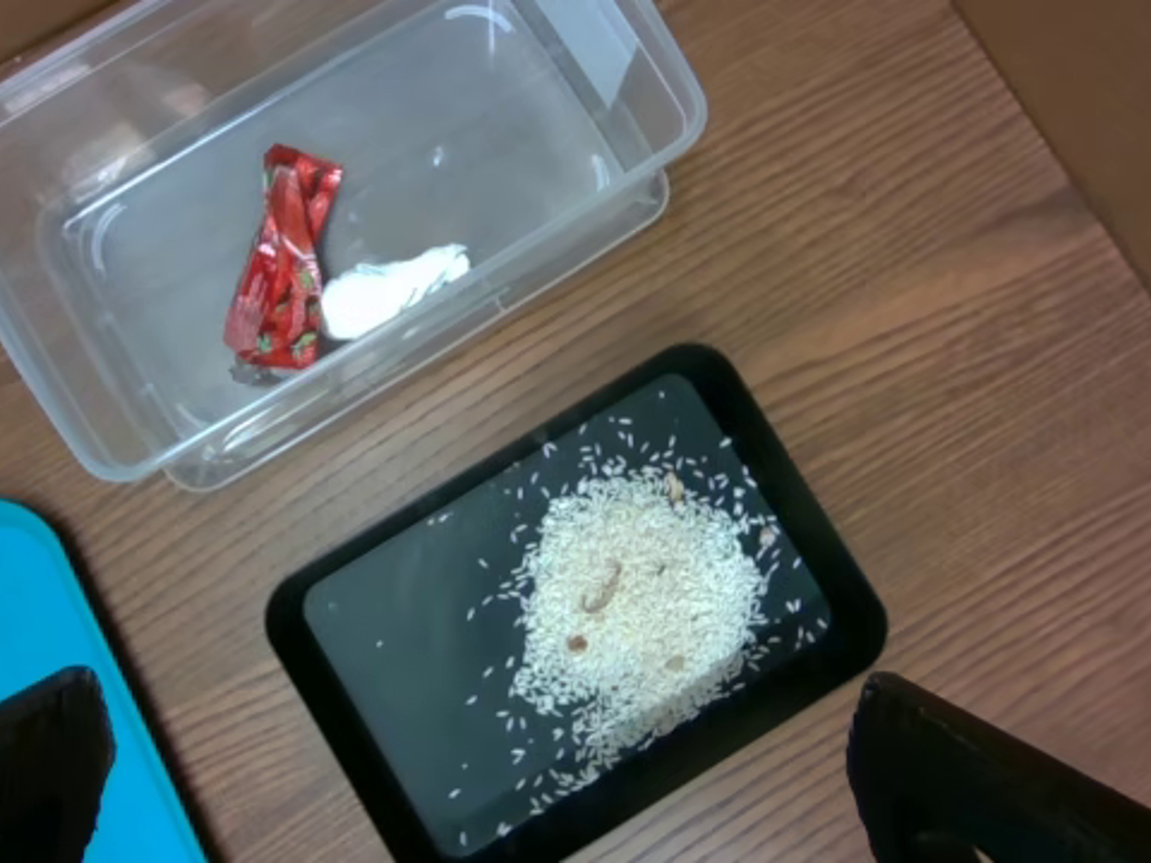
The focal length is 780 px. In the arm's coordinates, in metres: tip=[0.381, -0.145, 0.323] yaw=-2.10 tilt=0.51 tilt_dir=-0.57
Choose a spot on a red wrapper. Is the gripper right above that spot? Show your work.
Red wrapper: pixel (276, 308)
Spot straight below the gripper: (466, 541)
Error right in the image ≈ -0.098 m
Error up in the image ≈ 0.121 m
Image right, in the arm's axes = (cos(yaw), sin(yaw)) = (cos(-2.10), sin(-2.10)) = (-0.505, -0.863)
Image up, in the arm's axes = (-sin(yaw), cos(yaw)) = (0.863, -0.505)
Move = error right × image right + error up × image up = -0.098 × (-0.505, -0.863) + 0.121 × (0.863, -0.505) = (0.154, 0.023) m
New position = tip + move = (0.381, -0.145) + (0.154, 0.023) = (0.535, -0.122) m
Length of the move = √(0.154² + 0.023²) = 0.156 m
Lined up (within 0.02 m)? 0.156 ≥ 0.02, so no
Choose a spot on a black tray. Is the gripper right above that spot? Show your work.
Black tray: pixel (389, 636)
Spot straight below the gripper: (466, 541)
Error right in the image ≈ -0.042 m
Error up in the image ≈ -0.051 m
Image right, in the arm's axes = (cos(yaw), sin(yaw)) = (cos(-2.10), sin(-2.10)) = (-0.505, -0.863)
Image up, in the arm's axes = (-sin(yaw), cos(yaw)) = (0.863, -0.505)
Move = error right × image right + error up × image up = -0.042 × (-0.505, -0.863) + (-0.051) × (0.863, -0.505) = (-0.023, 0.062) m
New position = tip + move = (0.381, -0.145) + (-0.023, 0.062) = (0.358, -0.083) m
Length of the move = √((-0.023)² + 0.062²) = 0.066 m
Lined up (within 0.02 m)? 0.066 ≥ 0.02, so no
